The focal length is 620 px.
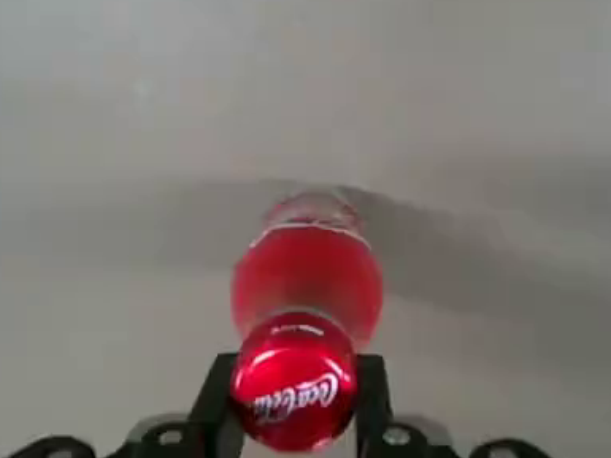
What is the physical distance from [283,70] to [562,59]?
0.147 metres

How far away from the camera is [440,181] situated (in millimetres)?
332

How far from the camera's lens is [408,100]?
1.061 feet

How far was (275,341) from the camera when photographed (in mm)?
141

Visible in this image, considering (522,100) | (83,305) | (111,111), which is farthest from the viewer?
(83,305)

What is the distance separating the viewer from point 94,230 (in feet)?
1.182

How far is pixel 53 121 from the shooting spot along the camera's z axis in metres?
0.348

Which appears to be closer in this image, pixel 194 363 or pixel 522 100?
pixel 522 100

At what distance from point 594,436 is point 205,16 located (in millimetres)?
323

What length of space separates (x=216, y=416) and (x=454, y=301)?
24.5cm

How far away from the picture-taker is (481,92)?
318 millimetres

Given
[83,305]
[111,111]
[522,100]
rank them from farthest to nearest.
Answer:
[83,305]
[111,111]
[522,100]

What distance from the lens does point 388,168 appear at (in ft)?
1.093

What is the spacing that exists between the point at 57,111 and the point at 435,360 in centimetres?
25.6

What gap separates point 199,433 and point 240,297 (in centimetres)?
9.0

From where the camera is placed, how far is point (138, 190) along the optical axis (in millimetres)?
352

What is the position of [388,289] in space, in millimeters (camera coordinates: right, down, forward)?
(47, 34, 349)

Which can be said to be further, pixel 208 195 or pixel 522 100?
pixel 208 195

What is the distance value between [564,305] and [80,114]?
11.43 inches

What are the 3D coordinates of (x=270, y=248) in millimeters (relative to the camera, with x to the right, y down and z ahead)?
(-12, 6, 210)

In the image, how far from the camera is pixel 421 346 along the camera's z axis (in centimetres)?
35.4

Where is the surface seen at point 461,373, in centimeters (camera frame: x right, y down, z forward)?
(9.0, 8.3, 35.6)

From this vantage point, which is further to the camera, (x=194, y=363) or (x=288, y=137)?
(x=194, y=363)
